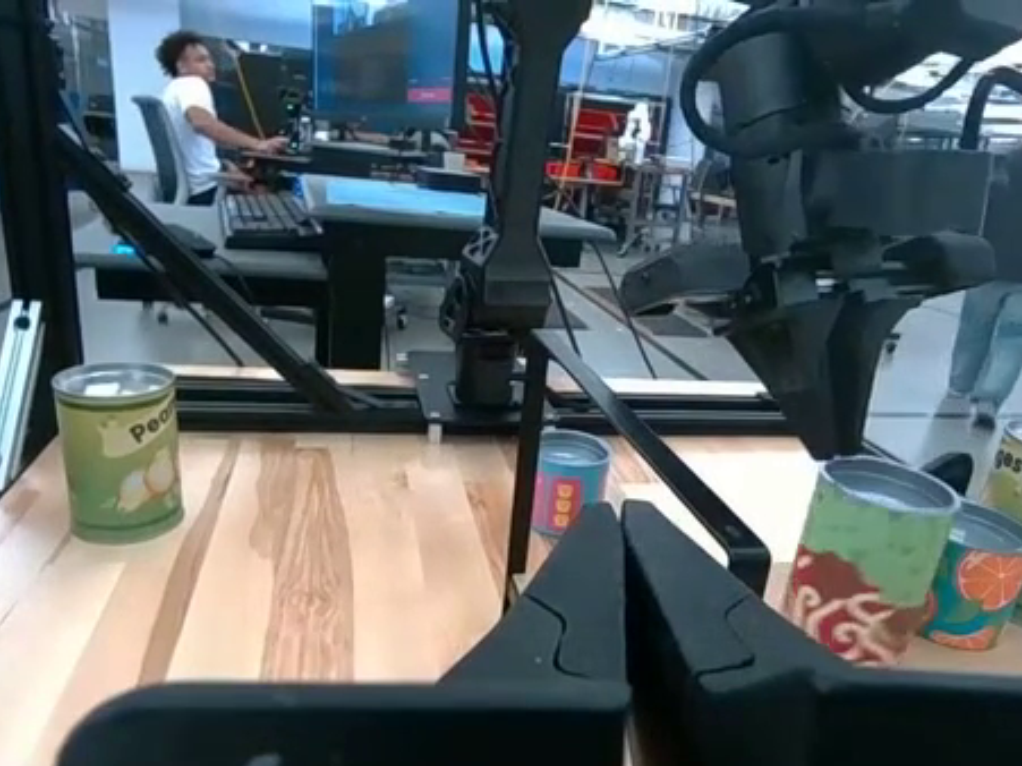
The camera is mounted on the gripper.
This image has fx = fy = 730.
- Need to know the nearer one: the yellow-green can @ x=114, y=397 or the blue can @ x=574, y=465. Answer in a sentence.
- Checking the yellow-green can @ x=114, y=397 against the blue can @ x=574, y=465, the one with less depth is the yellow-green can.
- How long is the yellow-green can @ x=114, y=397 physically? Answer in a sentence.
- The longest side of the yellow-green can @ x=114, y=397 is approximately 11.5 cm.
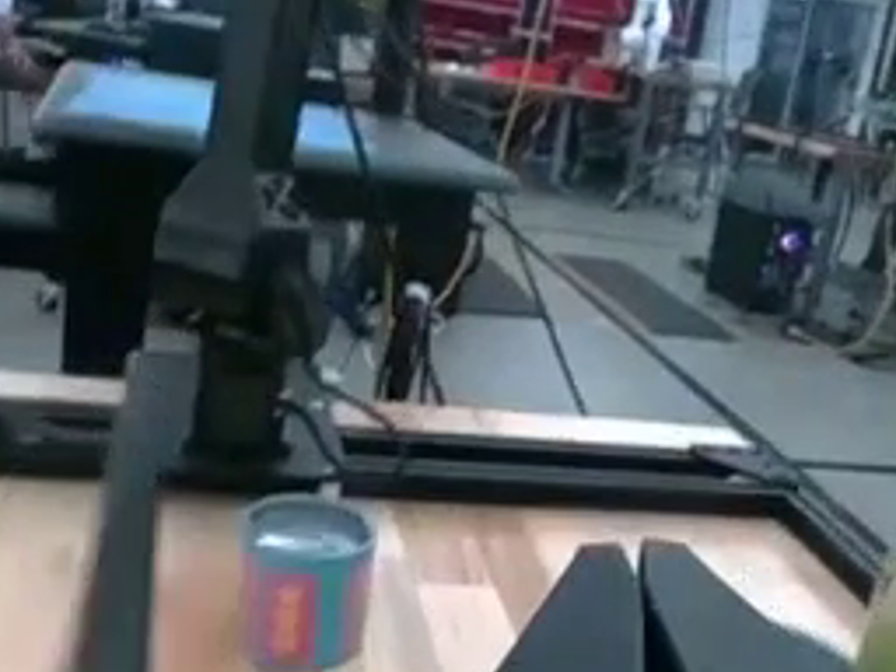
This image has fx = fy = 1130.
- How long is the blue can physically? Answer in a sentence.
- The longest side of the blue can is approximately 8.4 cm.
